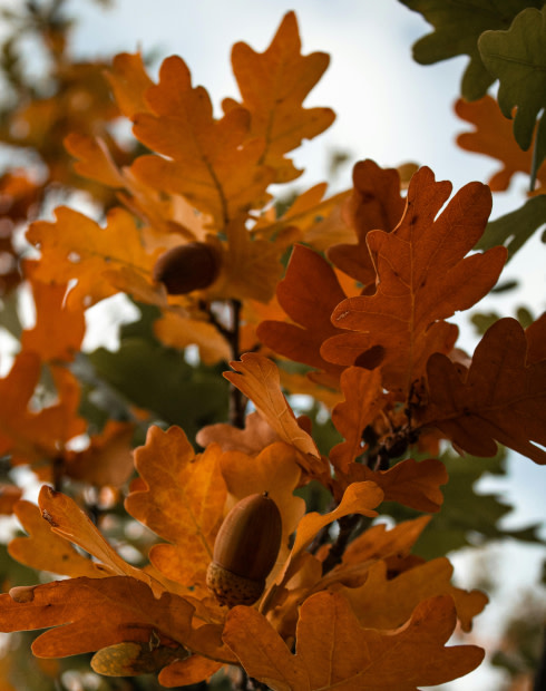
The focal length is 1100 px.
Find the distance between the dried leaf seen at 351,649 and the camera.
276 millimeters
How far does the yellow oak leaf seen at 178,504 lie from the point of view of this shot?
324 millimeters
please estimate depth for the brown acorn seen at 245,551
302 millimeters
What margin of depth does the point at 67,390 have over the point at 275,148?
91 millimeters
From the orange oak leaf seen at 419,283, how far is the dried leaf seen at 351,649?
96 millimeters
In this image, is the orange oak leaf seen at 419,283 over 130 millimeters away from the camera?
yes
